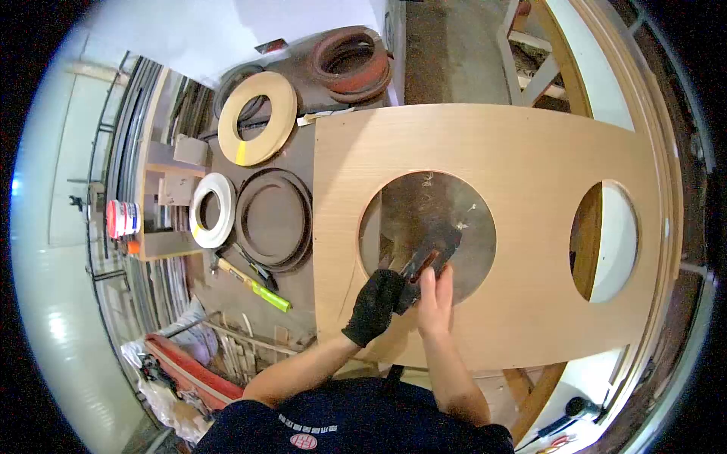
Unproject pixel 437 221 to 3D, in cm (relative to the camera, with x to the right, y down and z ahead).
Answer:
(38.1, -2.7, 120.6)

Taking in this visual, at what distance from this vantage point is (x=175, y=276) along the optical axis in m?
1.631

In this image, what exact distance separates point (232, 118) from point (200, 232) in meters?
0.375

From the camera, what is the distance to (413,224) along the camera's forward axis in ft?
3.994

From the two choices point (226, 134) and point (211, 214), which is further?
point (211, 214)

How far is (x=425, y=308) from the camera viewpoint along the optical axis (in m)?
0.346

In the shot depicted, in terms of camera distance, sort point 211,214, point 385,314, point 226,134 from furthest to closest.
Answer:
1. point 211,214
2. point 226,134
3. point 385,314

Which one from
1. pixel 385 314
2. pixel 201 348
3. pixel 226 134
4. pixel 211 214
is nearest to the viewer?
pixel 385 314

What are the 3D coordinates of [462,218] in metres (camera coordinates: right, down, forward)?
(0.524, -0.047, 1.193)

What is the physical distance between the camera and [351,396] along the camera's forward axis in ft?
1.657

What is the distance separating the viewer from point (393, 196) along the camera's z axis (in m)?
1.216

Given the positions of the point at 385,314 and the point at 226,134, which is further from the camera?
the point at 226,134

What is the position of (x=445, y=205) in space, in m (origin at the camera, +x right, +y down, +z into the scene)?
(0.424, -0.118, 1.201)

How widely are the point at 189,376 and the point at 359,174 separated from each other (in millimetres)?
1067

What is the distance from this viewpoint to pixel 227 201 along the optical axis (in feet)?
1.896

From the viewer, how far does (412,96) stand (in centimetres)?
118.8

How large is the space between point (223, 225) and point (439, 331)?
609 mm

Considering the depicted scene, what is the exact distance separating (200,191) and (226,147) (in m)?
0.172

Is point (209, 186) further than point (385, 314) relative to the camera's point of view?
Yes

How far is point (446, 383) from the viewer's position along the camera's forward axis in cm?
32.4

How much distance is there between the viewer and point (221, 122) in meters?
0.570

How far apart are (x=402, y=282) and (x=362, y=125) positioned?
1.139 ft

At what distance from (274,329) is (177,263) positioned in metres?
1.171
